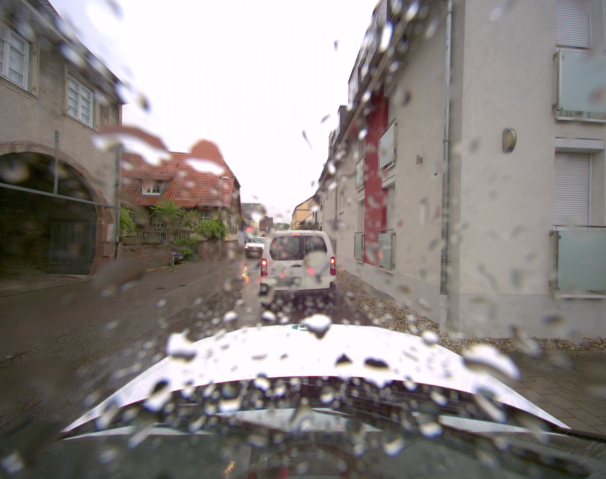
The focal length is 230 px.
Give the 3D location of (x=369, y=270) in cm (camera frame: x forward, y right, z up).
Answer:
(780, 215, -110)

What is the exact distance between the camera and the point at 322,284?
16.8 feet

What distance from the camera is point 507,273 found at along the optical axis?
373cm

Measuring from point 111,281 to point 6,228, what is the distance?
4428mm

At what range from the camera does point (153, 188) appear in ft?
62.0

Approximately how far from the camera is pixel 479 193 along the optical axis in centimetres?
373

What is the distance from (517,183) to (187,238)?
1852 cm

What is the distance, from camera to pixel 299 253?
5114 millimetres

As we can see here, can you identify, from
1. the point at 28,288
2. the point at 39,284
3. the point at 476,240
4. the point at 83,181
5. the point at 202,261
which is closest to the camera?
the point at 476,240

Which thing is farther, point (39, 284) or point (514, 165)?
point (39, 284)

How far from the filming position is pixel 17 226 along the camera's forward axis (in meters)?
8.11

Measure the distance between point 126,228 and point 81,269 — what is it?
8.59ft

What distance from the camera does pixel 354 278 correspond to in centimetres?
884

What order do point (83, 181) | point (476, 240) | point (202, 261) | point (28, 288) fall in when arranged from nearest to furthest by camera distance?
point (476, 240), point (28, 288), point (83, 181), point (202, 261)

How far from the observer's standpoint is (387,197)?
6857 mm

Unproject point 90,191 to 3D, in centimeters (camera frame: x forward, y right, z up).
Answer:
(791, -755, 161)

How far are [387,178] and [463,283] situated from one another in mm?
3723

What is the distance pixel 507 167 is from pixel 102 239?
11.8m

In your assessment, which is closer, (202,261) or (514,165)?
(514,165)

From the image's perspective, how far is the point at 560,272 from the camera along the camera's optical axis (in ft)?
12.5

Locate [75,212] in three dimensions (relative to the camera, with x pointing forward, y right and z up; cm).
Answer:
(820, -838, 90)

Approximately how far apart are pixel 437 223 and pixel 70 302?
8077 mm

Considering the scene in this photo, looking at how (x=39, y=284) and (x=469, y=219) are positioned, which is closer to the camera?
(x=469, y=219)
